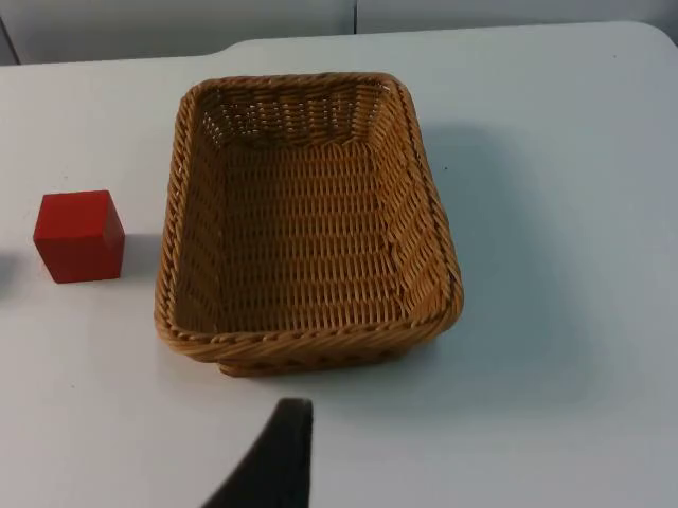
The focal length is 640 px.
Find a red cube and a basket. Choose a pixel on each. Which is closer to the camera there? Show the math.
Red cube: at (79, 236), depth ≈ 47.8 cm
Basket: at (302, 217), depth ≈ 55.6 cm
Comparison: 47.8 < 55.6
Answer: red cube
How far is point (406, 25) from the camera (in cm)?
80.1
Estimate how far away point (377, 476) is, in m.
0.408
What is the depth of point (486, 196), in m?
0.579
